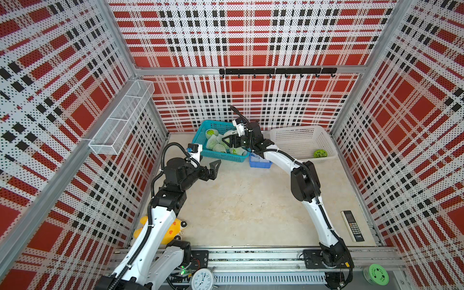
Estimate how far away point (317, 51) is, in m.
0.860
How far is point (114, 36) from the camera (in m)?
0.773
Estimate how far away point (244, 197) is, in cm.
93.2
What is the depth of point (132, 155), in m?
0.919
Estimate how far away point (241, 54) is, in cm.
86.6
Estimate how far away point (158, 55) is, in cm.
86.8
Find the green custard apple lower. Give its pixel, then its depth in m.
(318, 153), 1.031 m
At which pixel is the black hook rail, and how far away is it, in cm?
(225, 71), 89.6 cm
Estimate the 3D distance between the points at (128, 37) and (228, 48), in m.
0.452
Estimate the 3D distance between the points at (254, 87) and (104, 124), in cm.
73.5
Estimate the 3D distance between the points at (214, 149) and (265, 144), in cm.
38.5
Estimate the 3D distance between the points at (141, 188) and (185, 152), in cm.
56.2
